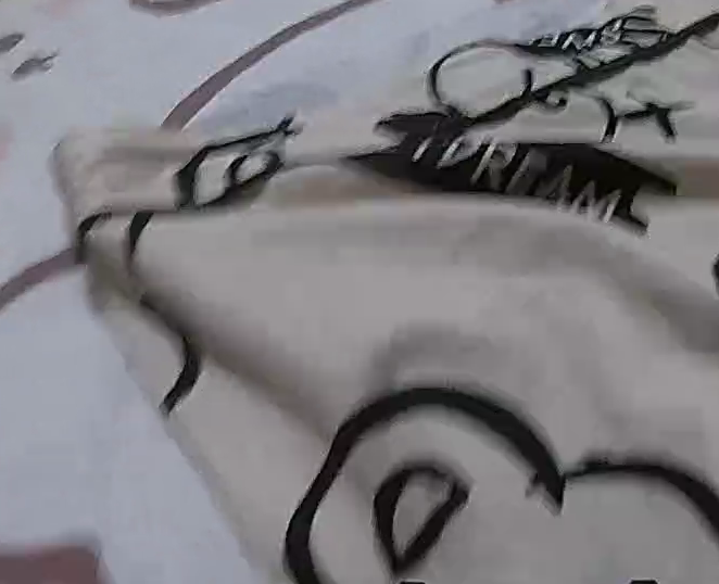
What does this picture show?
A beige cloth with bold black drawings and lettering lies rumpled on a white fabric surface that has dusky pink-brown markings.
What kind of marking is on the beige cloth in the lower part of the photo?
It has thick, curved black outlines like a cartoon drawing.
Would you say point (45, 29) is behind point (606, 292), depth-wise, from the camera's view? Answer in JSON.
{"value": true}
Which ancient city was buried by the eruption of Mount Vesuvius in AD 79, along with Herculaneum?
Pompeii was buried by the eruption.
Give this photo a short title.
Printed cloth on pale fabric
